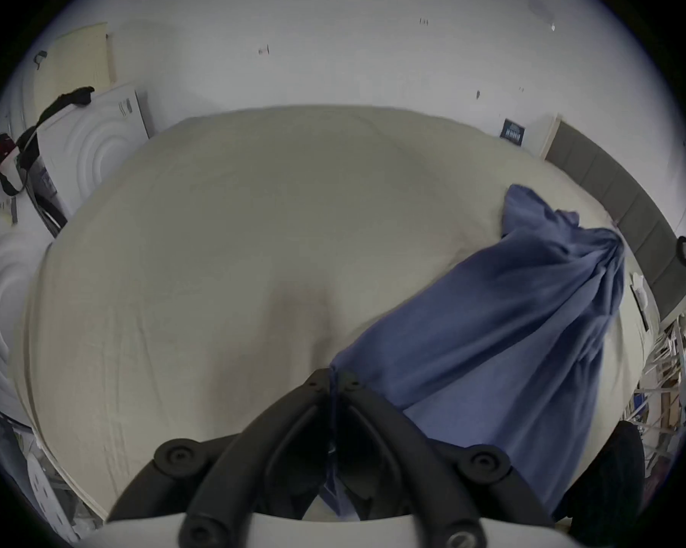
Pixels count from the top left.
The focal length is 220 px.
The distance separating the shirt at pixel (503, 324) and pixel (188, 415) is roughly 25.0 centimeters.
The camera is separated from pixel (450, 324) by 14.6 centimeters.
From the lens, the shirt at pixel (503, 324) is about 14.6 centimeters away.
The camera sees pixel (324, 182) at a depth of 25.6 centimeters.
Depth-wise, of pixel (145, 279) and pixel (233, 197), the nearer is pixel (145, 279).
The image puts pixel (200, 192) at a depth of 24.1 centimeters.
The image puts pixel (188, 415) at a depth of 9.8 centimeters.
